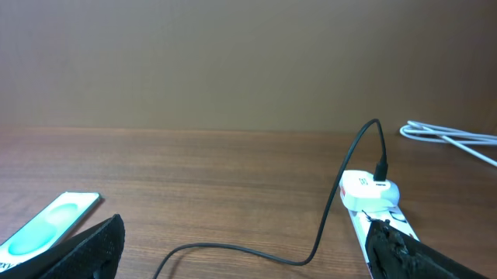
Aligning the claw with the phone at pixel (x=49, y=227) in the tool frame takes 27 centimeters to the left and 18 centimeters down.
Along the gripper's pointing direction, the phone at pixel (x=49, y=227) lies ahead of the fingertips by 19 centimeters.
